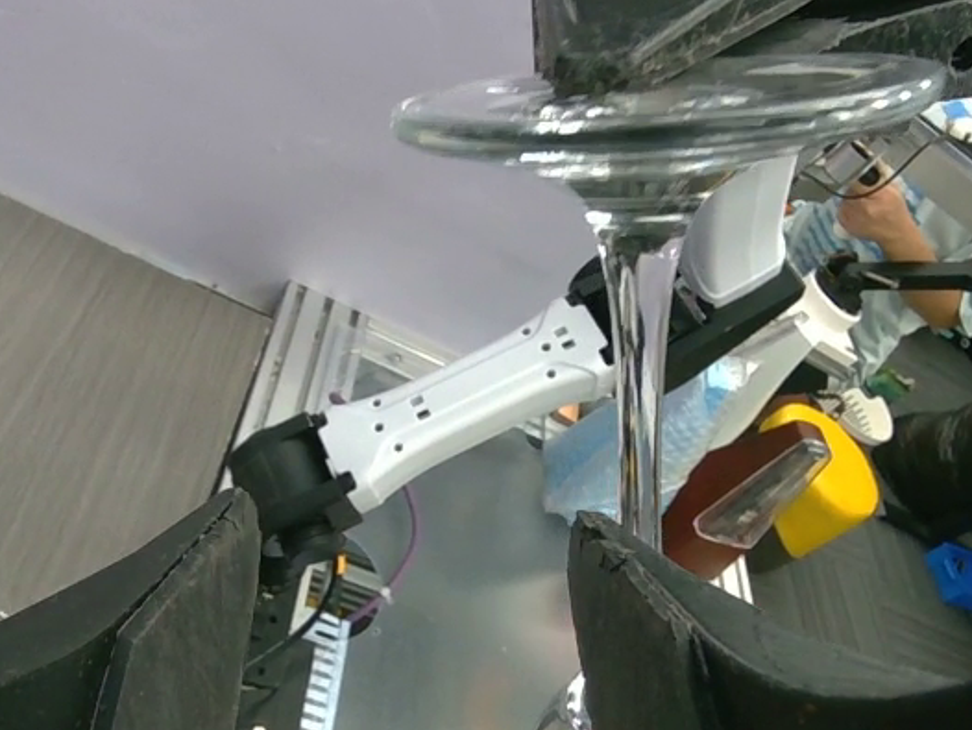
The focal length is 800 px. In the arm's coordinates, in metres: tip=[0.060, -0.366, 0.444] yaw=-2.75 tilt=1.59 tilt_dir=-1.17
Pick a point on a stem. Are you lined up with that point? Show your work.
Stem: pixel (642, 250)
Going straight down, the gripper lands at: (415, 521)
Offset right in the image ~ 0.001 m
Offset up in the image ~ 0.006 m
Image right, in the arm's axes = (cos(yaw), sin(yaw)) = (cos(-2.75), sin(-2.75)) = (-0.924, -0.382)
Image up, in the arm's axes = (-sin(yaw), cos(yaw)) = (0.382, -0.924)
Move = offset right * image right + offset up * image up = 0.001 * (-0.924, -0.382) + 0.006 * (0.382, -0.924) = (0.001, -0.006) m
New position = tip + move = (0.060, -0.366) + (0.001, -0.006) = (0.061, -0.372) m
Length of the move = sqrt(0.001**2 + (-0.006)**2) = 0.006 m
Lined up (within 0.02 m)? 0.006 < 0.02, so yes
